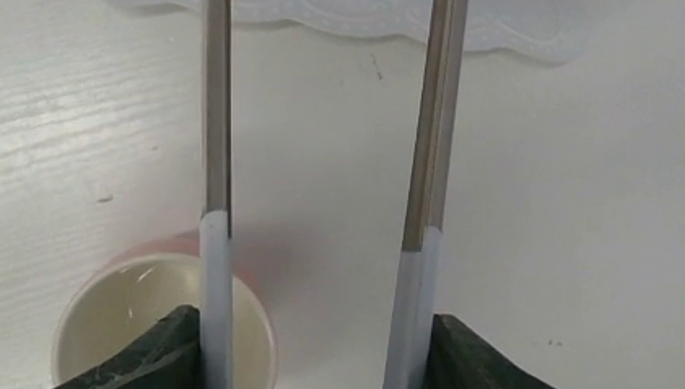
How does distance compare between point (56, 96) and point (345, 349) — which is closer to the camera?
point (56, 96)

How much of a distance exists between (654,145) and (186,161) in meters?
0.259

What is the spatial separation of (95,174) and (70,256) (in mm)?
42

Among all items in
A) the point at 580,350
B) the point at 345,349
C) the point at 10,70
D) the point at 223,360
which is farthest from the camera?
the point at 580,350

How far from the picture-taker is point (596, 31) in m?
0.389

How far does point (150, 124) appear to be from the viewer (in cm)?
34.7

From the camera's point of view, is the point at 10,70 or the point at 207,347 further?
the point at 10,70

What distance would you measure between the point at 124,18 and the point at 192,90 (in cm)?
4.7

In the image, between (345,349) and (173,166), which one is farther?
(345,349)

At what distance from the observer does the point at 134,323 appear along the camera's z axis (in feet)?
0.884

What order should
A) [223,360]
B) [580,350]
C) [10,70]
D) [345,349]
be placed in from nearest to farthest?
[223,360] < [10,70] < [345,349] < [580,350]

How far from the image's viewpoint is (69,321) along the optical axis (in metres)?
0.247

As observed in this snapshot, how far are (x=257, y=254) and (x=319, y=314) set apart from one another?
4.6 cm

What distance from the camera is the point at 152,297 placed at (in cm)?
26.9

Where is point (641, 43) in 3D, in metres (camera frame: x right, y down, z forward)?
(0.165, -0.083, 0.395)

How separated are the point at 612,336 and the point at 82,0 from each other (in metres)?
0.337

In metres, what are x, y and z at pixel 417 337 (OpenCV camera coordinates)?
(0.014, 0.027, 0.129)

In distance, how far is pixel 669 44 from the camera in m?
0.398

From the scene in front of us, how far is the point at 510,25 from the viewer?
0.371m

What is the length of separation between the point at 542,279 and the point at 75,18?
0.916 ft

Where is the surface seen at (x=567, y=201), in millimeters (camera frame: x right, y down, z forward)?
(124, 4, 392)

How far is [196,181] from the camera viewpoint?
1.159 ft

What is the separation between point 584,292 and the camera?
0.398 meters
